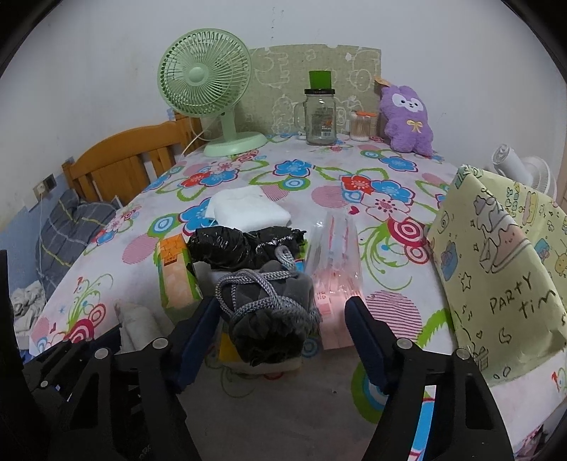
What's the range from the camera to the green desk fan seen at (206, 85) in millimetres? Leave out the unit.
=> 343
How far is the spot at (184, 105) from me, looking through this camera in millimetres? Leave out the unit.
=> 379
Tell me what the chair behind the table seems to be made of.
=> The chair seems to be made of wood.
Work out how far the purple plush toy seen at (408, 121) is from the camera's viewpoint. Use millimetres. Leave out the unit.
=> 407
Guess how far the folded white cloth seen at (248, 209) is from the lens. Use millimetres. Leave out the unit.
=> 239
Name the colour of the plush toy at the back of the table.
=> The plush toy is purple.
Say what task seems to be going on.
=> Picking up items from a table
